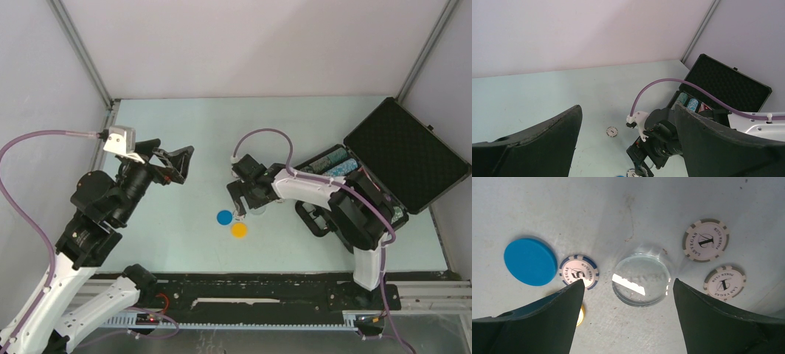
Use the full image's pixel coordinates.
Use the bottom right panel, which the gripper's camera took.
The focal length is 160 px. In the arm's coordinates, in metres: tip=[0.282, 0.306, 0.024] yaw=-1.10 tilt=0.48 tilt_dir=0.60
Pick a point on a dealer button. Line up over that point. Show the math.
Dealer button: at (641, 279)
Going straight down, the gripper lands at: (628, 277)
Offset right in the picture ≈ 0.013 m
Offset up in the picture ≈ -0.002 m
Picture right, in the arm's axes = (cos(yaw), sin(yaw)) = (cos(-1.10), sin(-1.10)) = (0.454, -0.891)
Picture up, in the arm's axes = (-sin(yaw), cos(yaw)) = (0.891, 0.454)
Move = offset right × picture right + offset up × picture up = 0.013 × (0.454, -0.891) + (-0.002) × (0.891, 0.454) = (0.004, -0.012) m
New position = tip + move = (0.282, 0.306) + (0.004, -0.012) = (0.286, 0.294) m
Length of the move = √(0.004² + (-0.012)²) = 0.013 m
Already lined up (within 0.02 m)? 0.013 < 0.02, so yes
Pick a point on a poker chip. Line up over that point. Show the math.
Poker chip: at (579, 272)
Going straight down, the gripper lands at: (628, 277)
Offset right in the picture ≈ -0.049 m
Offset up in the picture ≈ 0.006 m
Picture right, in the arm's axes = (cos(yaw), sin(yaw)) = (cos(-1.10), sin(-1.10)) = (0.454, -0.891)
Picture up, in the arm's axes = (-sin(yaw), cos(yaw)) = (0.891, 0.454)
Move = offset right × picture right + offset up × picture up = -0.049 × (0.454, -0.891) + 0.006 × (0.891, 0.454) = (-0.017, 0.046) m
New position = tip + move = (0.282, 0.306) + (-0.017, 0.046) = (0.265, 0.352) m
Length of the move = √((-0.017)² + 0.046²) = 0.049 m
Already lined up (within 0.02 m)? 0.049 ≥ 0.02, so no
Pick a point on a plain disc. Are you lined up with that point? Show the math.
Plain disc: at (530, 262)
Going straight down, the gripper lands at: (628, 277)
Offset right in the picture ≈ -0.095 m
Offset up in the picture ≈ 0.017 m
Picture right, in the arm's axes = (cos(yaw), sin(yaw)) = (cos(-1.10), sin(-1.10)) = (0.454, -0.891)
Picture up, in the arm's axes = (-sin(yaw), cos(yaw)) = (0.891, 0.454)
Move = offset right × picture right + offset up × picture up = -0.095 × (0.454, -0.891) + 0.017 × (0.891, 0.454) = (-0.028, 0.092) m
New position = tip + move = (0.282, 0.306) + (-0.028, 0.092) = (0.254, 0.398) m
Length of the move = √((-0.028)² + 0.092²) = 0.096 m
Lined up (within 0.02 m)? 0.096 ≥ 0.02, so no
